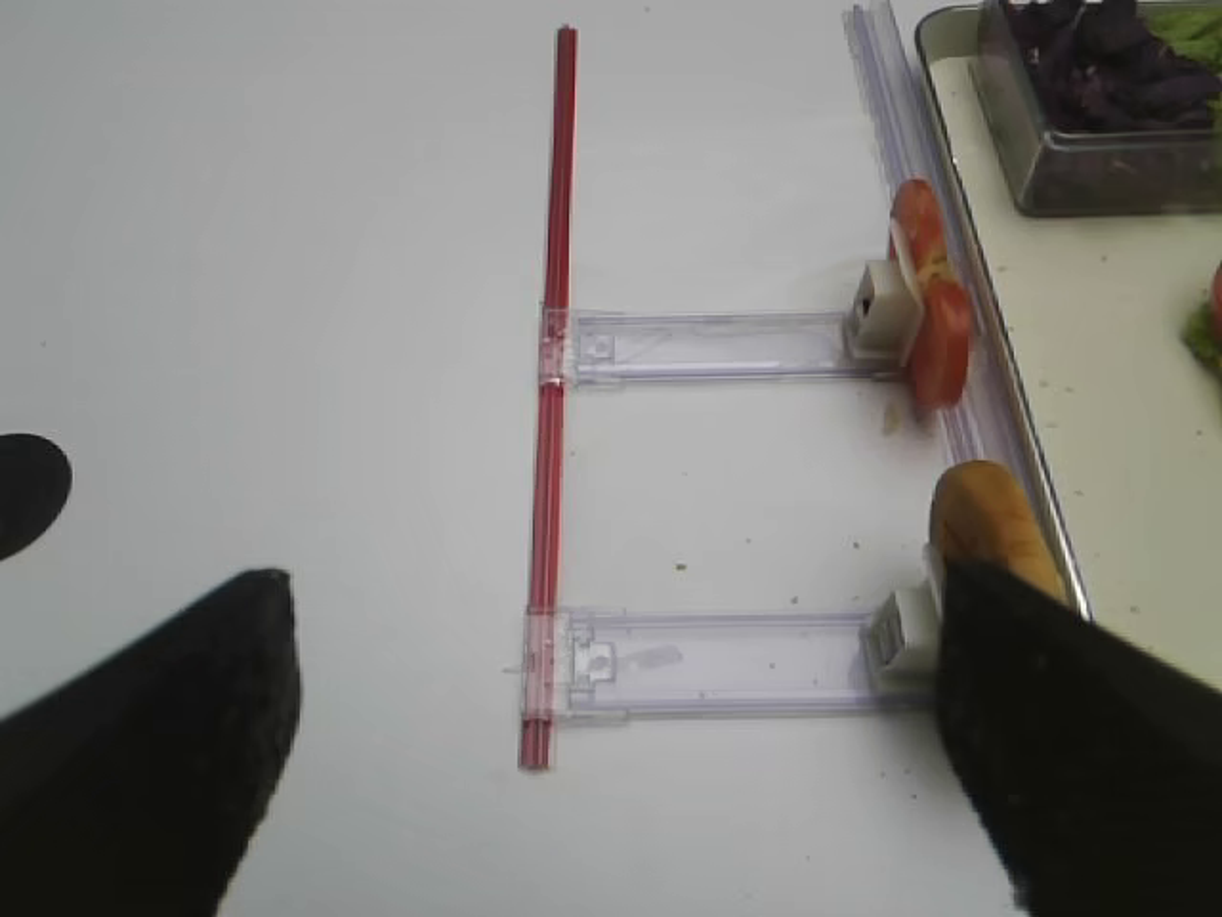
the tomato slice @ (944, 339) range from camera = 33.5 centimetres
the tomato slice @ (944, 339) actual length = 4.8 centimetres
